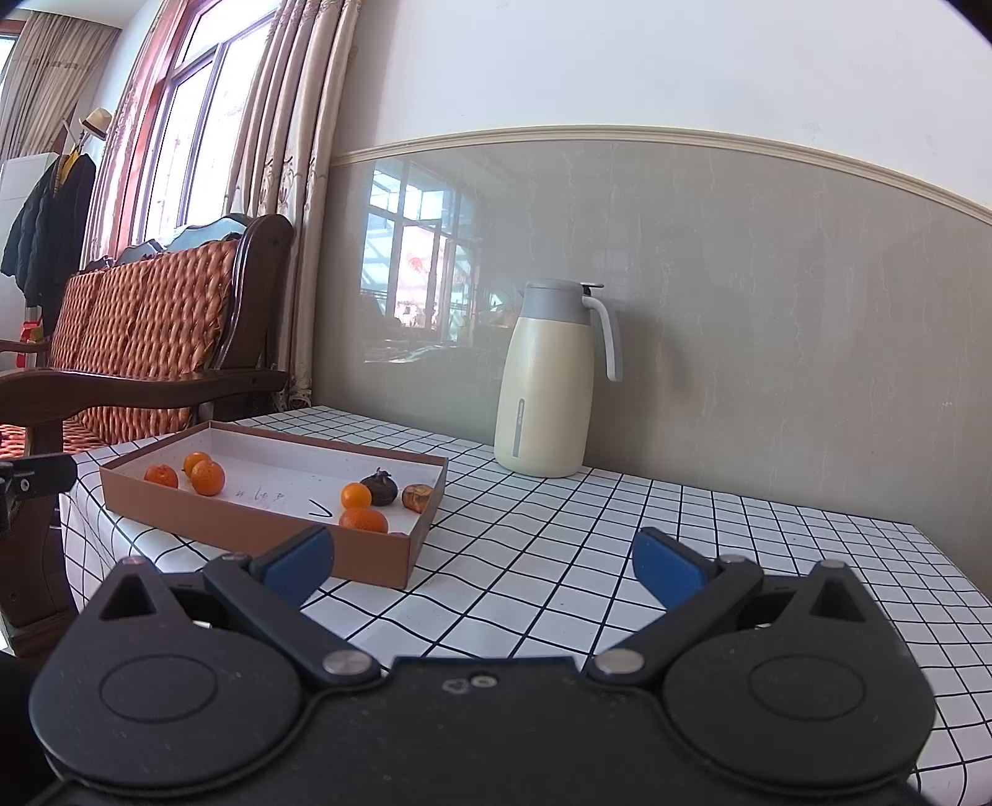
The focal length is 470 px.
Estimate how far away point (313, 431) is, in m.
0.76
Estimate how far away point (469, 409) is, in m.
0.85
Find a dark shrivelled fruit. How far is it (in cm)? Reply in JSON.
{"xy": [377, 487], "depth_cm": 48.8}
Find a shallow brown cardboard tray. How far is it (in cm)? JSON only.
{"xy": [248, 520], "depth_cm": 33.9}
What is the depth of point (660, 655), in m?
0.06
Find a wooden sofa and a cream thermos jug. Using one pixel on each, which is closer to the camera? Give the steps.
Wooden sofa: at (137, 335), depth ≈ 98.5 cm
Cream thermos jug: at (549, 379), depth ≈ 63.1 cm
Depths: 63.1 < 98.5
Closer: cream thermos jug
